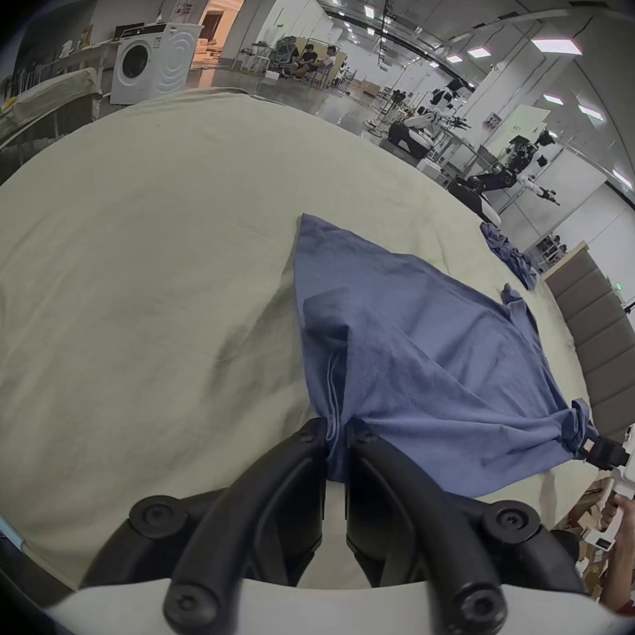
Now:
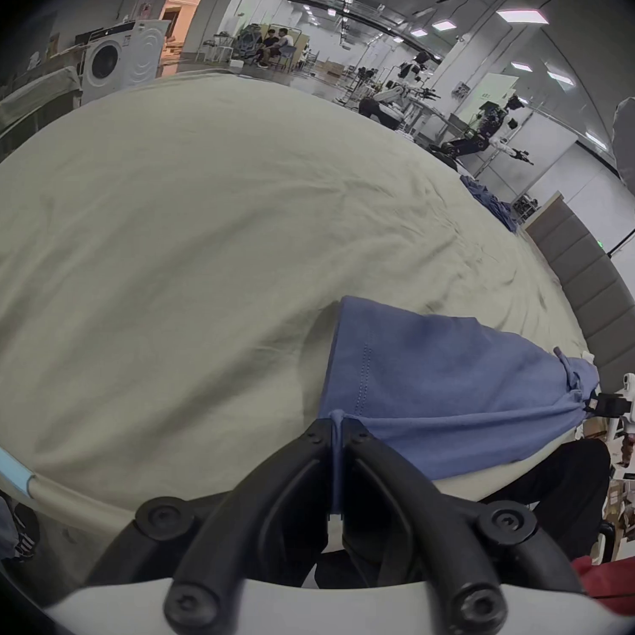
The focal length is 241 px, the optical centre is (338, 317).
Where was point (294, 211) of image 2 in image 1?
[222, 345]
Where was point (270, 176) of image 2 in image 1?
[210, 280]
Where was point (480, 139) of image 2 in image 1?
[508, 175]
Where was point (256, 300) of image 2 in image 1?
[160, 475]
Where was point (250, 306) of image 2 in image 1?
[154, 481]
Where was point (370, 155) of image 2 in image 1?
[368, 214]
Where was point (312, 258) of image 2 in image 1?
[225, 423]
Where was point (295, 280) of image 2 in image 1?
[200, 453]
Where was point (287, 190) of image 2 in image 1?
[224, 304]
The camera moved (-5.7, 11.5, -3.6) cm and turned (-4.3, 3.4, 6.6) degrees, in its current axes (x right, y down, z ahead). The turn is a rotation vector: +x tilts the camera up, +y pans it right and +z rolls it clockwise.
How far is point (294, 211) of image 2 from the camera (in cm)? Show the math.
Same point in image 1: (222, 345)
Lens distortion: too large to triangulate
Depth ≈ 20.3 cm
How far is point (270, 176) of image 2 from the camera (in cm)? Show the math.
Same point in image 1: (210, 280)
Lens distortion: too large to triangulate
Depth ≈ 22.0 cm
